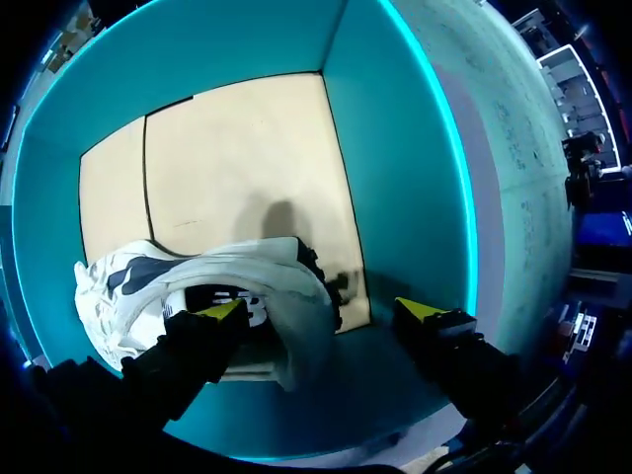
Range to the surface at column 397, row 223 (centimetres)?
About 12.6 centimetres
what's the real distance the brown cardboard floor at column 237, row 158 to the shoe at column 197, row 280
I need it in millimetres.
About 124 millimetres
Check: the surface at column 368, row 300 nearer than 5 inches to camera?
No
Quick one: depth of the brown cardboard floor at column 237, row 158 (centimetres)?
About 17.8 centimetres
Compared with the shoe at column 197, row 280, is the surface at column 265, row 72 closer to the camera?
No
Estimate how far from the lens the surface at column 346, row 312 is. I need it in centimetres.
About 20.2 centimetres
